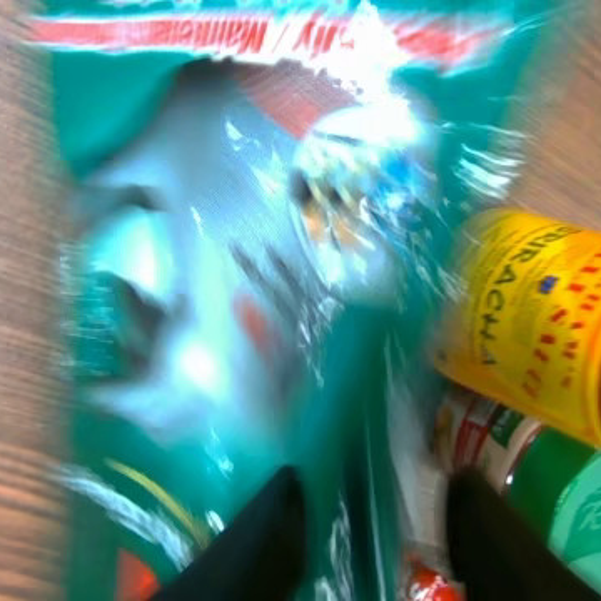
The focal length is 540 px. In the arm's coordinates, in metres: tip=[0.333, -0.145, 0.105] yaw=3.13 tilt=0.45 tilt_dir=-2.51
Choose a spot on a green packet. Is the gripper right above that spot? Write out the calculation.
Green packet: pixel (222, 267)
Spot straight below the gripper: (289, 368)
Offset right in the image ~ -0.017 m
Offset up in the image ~ 0.031 m
Image right, in the arm's axes = (cos(yaw), sin(yaw)) = (cos(3.13), sin(3.13)) = (-1.000, 0.012)
Image up, in the arm's axes = (-sin(yaw), cos(yaw)) = (-0.012, -1.000)
Move = offset right * image right + offset up * image up = -0.017 * (-1.000, 0.012) + 0.031 * (-0.012, -1.000) = (0.017, -0.031) m
New position = tip + move = (0.333, -0.145) + (0.017, -0.031) = (0.350, -0.176) m
Length of the move = sqrt(0.017**2 + (-0.031)**2) = 0.035 m
Lined up (within 0.02 m)? 0.035 >= 0.02, so no
